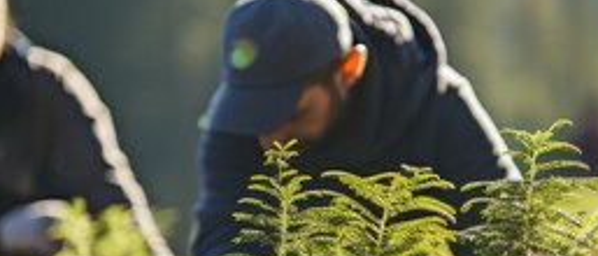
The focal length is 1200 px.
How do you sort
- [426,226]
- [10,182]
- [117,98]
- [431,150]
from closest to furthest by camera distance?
[426,226]
[431,150]
[10,182]
[117,98]

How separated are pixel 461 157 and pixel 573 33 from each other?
7154 centimetres

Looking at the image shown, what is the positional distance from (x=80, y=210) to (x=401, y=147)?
5.84 ft

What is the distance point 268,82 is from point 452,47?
4970cm

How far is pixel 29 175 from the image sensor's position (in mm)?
6264

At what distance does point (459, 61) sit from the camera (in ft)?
175

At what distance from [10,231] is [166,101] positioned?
151ft

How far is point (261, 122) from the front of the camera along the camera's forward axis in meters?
3.54

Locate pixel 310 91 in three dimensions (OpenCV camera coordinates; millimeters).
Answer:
(36, -107, 3609)

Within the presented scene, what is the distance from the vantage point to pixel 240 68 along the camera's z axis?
359 cm

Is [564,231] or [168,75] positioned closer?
[564,231]

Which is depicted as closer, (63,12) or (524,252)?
(524,252)

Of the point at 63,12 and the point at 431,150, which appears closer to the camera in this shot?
the point at 431,150

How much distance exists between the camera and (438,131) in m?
3.91

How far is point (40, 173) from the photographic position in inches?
250

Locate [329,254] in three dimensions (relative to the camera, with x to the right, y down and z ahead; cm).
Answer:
(7, 29, 272)

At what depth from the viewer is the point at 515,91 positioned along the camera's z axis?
203 feet

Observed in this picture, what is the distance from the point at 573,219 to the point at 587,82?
67960 mm

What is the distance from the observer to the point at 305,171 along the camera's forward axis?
4.08 metres

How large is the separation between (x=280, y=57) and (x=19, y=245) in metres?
2.69

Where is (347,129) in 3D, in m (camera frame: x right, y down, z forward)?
(0.16, 0.00, 3.93)

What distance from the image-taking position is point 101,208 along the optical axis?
6011mm

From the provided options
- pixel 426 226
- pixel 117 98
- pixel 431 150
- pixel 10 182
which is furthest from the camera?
pixel 117 98
